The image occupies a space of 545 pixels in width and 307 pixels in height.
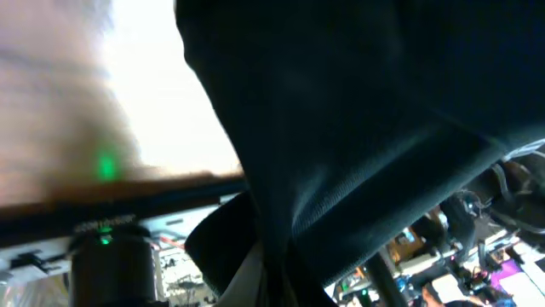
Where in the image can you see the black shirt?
[358,128]

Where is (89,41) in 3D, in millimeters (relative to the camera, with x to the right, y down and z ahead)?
(-96, -59, 142)

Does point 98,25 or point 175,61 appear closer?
point 98,25

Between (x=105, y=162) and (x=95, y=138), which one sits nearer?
(x=95, y=138)

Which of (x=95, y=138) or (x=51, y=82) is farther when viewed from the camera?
(x=95, y=138)

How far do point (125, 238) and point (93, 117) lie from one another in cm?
12.2

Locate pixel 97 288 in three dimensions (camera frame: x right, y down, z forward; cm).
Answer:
(-14.5, 11.0, 22.4)

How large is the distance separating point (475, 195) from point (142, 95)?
0.468 meters

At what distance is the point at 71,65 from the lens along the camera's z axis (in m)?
0.148

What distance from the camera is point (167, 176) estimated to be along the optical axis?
248 mm

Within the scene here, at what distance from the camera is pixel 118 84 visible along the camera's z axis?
16.5cm

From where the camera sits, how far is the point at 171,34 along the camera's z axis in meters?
0.153

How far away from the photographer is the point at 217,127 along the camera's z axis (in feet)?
0.727

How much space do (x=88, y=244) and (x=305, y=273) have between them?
0.807 ft

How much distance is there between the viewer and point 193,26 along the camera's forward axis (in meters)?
0.151

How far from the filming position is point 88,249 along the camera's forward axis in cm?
23.8

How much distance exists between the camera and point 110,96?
0.556 ft

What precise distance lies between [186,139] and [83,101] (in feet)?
0.241
